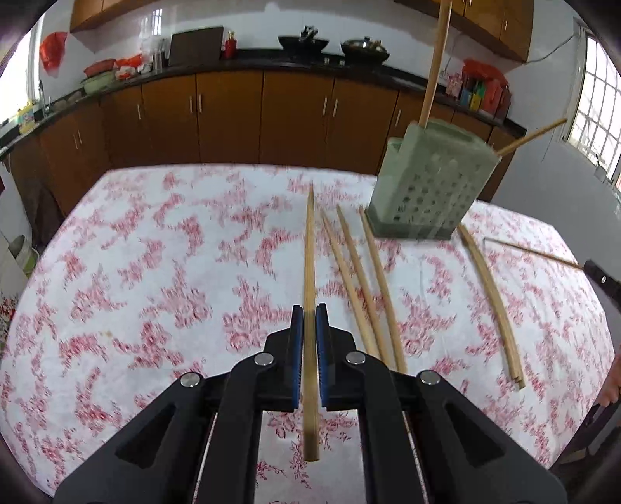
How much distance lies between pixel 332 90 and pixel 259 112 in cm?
41.9

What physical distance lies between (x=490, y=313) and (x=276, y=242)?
0.878ft

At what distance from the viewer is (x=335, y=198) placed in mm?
321

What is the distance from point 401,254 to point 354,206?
0.306 feet

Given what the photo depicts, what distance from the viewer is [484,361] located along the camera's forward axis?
177 mm

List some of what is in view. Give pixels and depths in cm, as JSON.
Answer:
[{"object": "bench", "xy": [155, 252], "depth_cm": 21.8}, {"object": "green holder", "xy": [431, 186], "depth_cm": 22.8}]

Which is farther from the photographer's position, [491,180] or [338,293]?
[491,180]

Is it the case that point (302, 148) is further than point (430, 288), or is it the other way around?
point (302, 148)

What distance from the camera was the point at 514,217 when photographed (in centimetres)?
42.5

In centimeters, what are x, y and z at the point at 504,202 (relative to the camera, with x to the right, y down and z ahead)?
(162.9, -41.2, 147.9)

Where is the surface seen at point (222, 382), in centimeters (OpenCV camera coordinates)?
(-3.0, 4.5, 6.9)

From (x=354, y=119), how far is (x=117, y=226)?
4.321 ft

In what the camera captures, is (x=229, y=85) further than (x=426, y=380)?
Yes

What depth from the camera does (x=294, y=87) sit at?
1.05 meters

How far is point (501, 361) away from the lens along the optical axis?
0.577 feet

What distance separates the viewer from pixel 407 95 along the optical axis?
1.08m

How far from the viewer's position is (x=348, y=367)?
0.07 m

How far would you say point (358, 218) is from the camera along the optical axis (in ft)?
0.99
